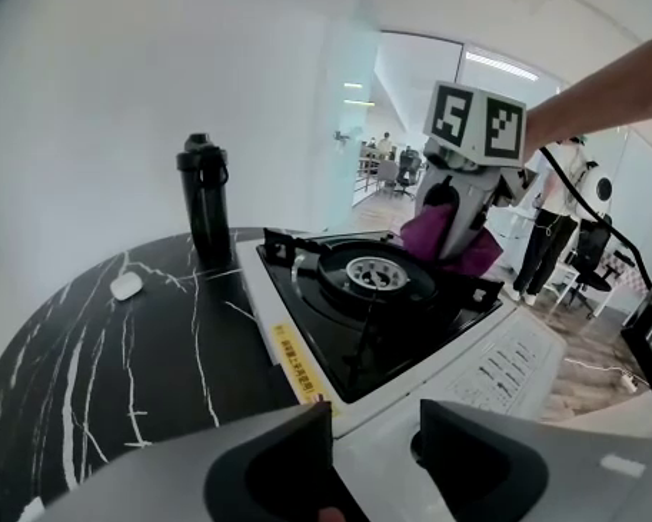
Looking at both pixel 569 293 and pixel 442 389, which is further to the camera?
pixel 569 293

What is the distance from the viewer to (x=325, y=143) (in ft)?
5.407

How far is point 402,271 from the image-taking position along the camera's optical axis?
0.752 ft

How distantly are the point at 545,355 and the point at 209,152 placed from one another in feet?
1.627

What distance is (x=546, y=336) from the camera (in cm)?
12.9

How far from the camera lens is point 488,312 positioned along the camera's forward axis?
0.542 feet

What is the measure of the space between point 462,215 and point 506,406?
0.599ft

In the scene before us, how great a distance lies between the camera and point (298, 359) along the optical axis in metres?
0.129

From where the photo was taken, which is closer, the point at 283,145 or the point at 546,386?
the point at 546,386

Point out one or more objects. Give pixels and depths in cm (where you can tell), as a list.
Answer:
- round black white-veined marble bench (133, 345)
- tall black lidded bottle (203, 196): 35.6 cm

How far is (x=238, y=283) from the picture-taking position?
1.100ft

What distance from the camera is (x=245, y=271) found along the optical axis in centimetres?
21.6

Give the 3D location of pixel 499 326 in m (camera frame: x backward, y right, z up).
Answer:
(-0.147, 0.154, -0.055)

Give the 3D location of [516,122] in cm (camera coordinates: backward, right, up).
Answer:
(-12.8, 15.3, 12.9)

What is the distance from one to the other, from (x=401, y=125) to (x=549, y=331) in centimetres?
373.3

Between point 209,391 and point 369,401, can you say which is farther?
point 209,391

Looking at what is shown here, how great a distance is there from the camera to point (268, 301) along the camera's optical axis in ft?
0.585

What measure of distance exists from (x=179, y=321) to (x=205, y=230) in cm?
18.4
